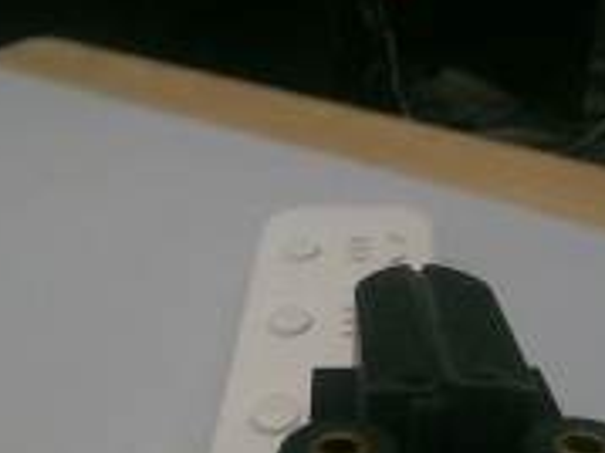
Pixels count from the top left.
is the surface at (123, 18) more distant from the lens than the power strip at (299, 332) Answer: Yes
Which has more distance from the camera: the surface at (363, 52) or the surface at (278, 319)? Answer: The surface at (363, 52)
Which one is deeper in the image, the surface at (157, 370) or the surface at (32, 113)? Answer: The surface at (32, 113)
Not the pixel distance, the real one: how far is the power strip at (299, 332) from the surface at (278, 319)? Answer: 9 millimetres
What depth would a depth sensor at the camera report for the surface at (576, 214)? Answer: 390 millimetres
